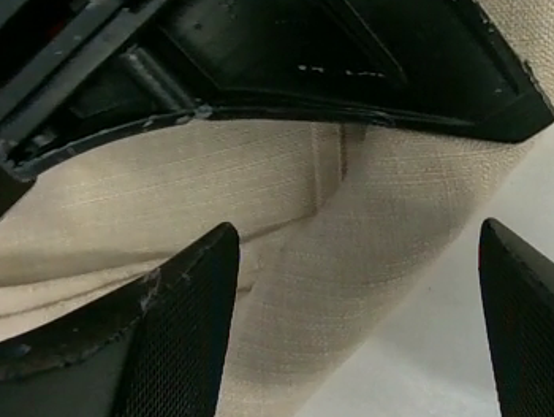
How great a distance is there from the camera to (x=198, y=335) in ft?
0.39

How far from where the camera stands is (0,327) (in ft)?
0.81

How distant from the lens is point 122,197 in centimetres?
22.0

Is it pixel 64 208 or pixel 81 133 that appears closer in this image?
pixel 81 133

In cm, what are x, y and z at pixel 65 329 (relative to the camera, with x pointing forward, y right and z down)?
(9.2, -2.9, 1.6)

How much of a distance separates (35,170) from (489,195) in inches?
4.34

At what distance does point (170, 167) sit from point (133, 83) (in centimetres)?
7.9

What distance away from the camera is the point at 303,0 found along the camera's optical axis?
12.4 centimetres

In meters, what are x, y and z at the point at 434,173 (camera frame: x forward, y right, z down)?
(0.157, 0.041, -0.009)

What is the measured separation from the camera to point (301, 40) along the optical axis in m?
0.13

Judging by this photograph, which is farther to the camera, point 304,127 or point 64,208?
point 64,208

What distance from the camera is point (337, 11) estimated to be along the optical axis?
12.4 centimetres

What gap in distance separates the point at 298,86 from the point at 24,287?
152 millimetres

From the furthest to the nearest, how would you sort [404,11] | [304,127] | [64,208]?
[64,208], [304,127], [404,11]

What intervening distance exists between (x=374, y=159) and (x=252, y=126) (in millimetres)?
46

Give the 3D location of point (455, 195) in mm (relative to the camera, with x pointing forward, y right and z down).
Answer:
(159, 47, -3)

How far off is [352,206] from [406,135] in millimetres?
26

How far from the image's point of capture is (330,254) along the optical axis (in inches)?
6.94

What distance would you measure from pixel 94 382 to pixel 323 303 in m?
0.11

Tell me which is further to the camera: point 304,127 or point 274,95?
point 304,127

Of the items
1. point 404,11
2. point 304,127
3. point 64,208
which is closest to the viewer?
point 404,11

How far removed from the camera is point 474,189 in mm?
157

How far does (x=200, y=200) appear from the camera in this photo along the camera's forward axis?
20.6cm
